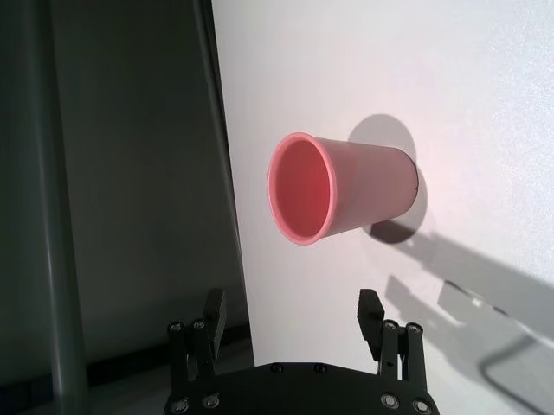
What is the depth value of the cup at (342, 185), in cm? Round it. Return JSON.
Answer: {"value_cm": 17}
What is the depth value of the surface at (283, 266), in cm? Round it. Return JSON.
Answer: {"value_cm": 38}
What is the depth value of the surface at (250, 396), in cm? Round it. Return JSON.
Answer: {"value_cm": 10}
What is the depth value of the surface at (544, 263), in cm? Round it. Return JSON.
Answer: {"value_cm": 17}
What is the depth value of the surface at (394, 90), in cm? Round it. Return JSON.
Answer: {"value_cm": 24}
